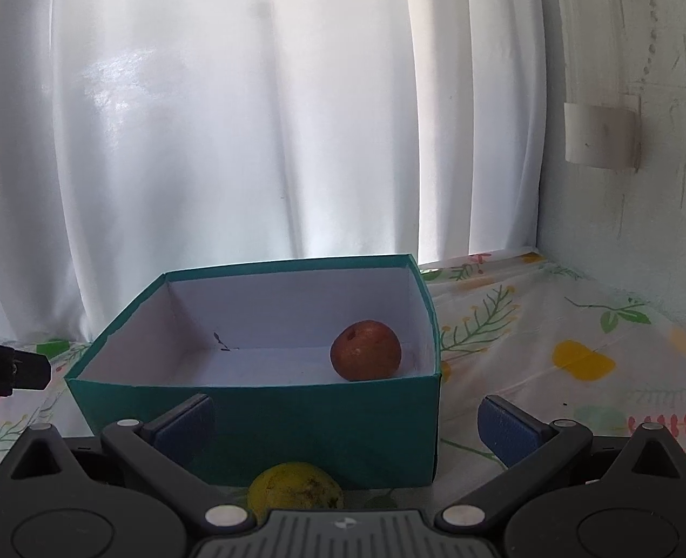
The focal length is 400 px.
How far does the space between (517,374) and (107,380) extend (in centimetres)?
39.6

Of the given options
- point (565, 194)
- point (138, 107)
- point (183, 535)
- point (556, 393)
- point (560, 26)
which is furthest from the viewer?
point (565, 194)

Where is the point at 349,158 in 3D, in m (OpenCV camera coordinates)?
(0.008, -0.158, 0.515)

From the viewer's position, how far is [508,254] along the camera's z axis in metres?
0.628

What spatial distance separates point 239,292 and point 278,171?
0.166 metres

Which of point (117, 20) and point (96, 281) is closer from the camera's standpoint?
point (117, 20)

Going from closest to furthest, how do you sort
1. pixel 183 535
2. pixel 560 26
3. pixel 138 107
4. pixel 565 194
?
pixel 183 535 → pixel 138 107 → pixel 560 26 → pixel 565 194

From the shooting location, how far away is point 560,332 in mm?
429

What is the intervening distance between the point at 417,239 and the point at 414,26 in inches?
12.19

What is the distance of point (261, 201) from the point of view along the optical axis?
51.1 centimetres

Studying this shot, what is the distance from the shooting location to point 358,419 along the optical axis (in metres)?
0.242

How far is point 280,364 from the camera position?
436 mm

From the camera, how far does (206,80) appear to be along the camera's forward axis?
1.395ft

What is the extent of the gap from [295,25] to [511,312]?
450 mm

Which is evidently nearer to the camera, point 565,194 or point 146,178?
point 146,178

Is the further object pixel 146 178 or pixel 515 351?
pixel 146 178

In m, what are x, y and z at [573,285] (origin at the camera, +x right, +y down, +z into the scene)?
(0.342, 0.005, 0.530)

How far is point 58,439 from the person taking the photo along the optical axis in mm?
67

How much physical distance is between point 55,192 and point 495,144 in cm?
63.0

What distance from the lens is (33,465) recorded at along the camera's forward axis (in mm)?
61

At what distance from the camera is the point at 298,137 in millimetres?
487

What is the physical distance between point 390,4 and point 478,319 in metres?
0.418

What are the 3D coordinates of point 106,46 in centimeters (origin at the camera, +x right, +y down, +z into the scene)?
(-28.1, -28.3, 36.1)
